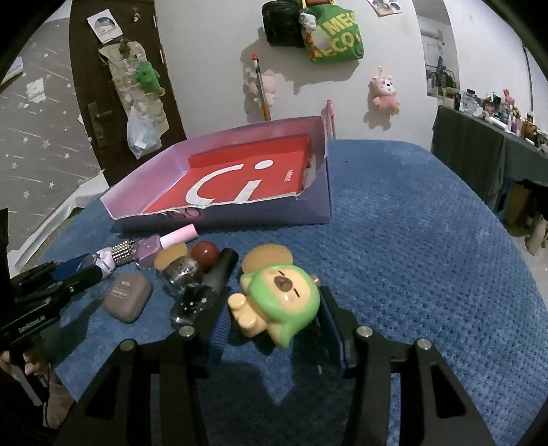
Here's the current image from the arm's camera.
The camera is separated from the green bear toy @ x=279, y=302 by 9.5 centimetres.
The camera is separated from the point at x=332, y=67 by 92.0 centimetres.
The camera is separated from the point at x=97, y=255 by 19.8 centimetres.
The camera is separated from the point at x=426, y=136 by 103.9 centimetres.
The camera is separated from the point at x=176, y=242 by 20.7 centimetres.
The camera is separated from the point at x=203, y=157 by 39.1 centimetres.
